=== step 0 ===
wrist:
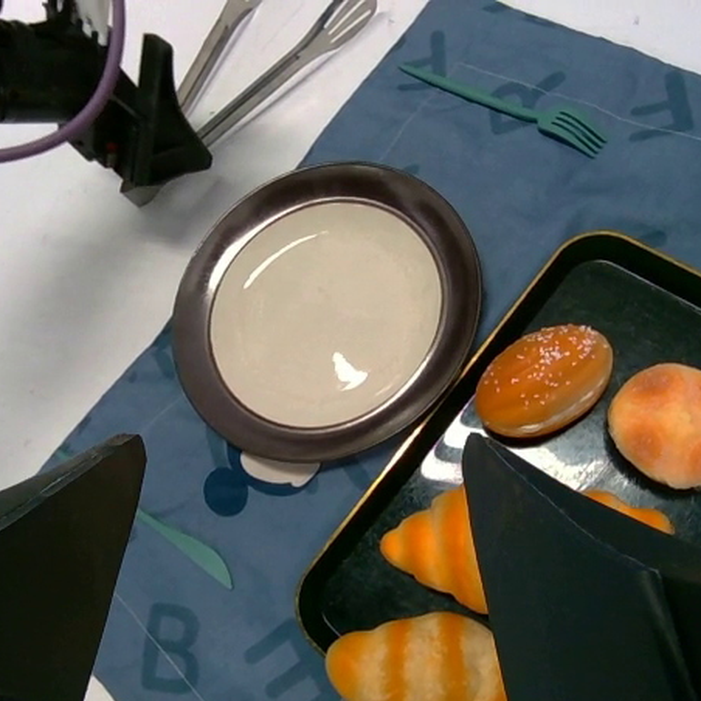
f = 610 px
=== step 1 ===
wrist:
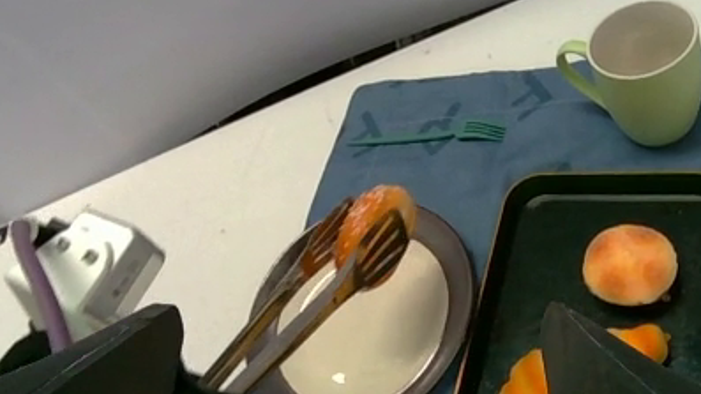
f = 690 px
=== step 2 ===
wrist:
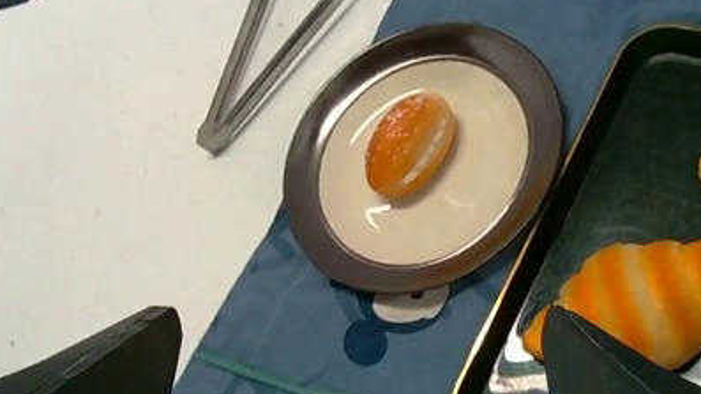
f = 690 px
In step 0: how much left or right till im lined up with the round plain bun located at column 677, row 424 Right: 19 centimeters
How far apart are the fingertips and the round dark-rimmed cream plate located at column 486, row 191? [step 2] 36 centimeters
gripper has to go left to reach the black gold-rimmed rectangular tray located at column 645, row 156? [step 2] No
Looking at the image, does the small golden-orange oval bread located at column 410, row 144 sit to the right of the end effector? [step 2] Yes
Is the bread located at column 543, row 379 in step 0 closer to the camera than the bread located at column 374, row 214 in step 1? Yes
